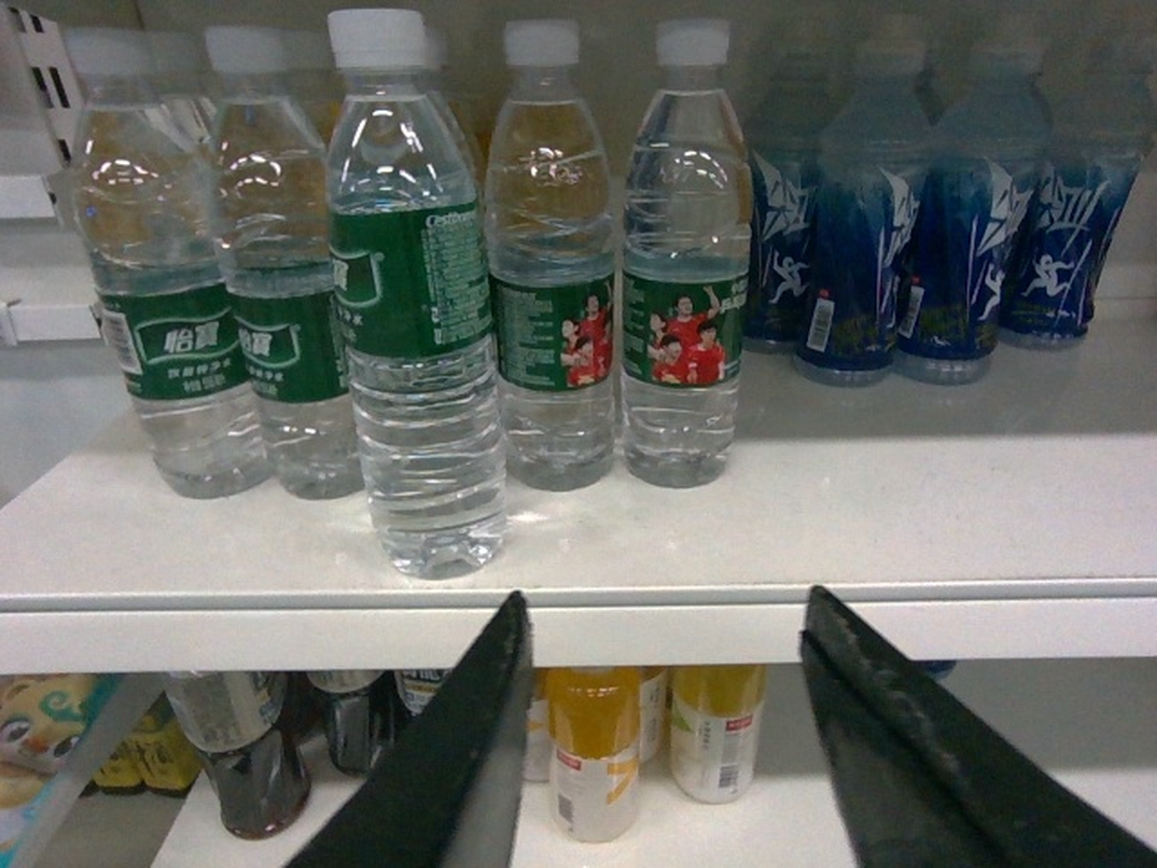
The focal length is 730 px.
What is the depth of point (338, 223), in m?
0.25
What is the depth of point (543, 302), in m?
0.34
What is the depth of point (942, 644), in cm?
32.6
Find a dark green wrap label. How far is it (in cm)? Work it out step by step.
Position in the image: (418, 288)
Edges: (405, 210), (417, 358)
Apparent size = sqrt((417 - 405)^2 + (358 - 210)^2) = 148 px
True size ≈ 5.4 cm
Distance from the camera = focal length * true size / apparent size = 730 * 5.4 / 148 = 26.6 cm
